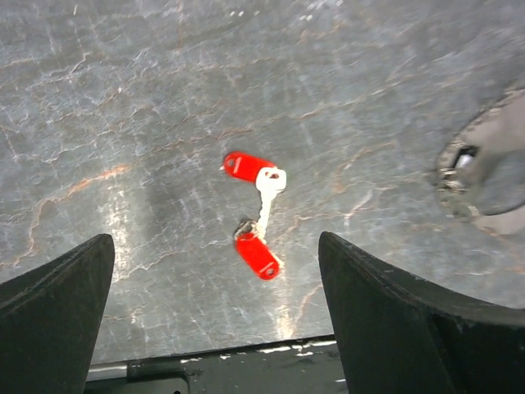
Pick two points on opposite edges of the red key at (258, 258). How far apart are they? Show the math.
Physical size ≈ 5.2 cm
Edge pixels: (240, 230), (272, 278)
Size in pixels = √((272 - 240)² + (278 - 230)²) = 58 px
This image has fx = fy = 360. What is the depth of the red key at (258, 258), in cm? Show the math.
Depth = focal length × physical size / size in pixels = 360 × 5.2 / 58 = 32.3 cm
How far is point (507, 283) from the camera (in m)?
0.347
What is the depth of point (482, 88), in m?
0.333
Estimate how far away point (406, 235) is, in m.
0.331
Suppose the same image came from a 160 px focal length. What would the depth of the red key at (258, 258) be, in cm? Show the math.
Depth = focal length × physical size / size in pixels = 160 × 5.2 / 58 = 14.3 cm
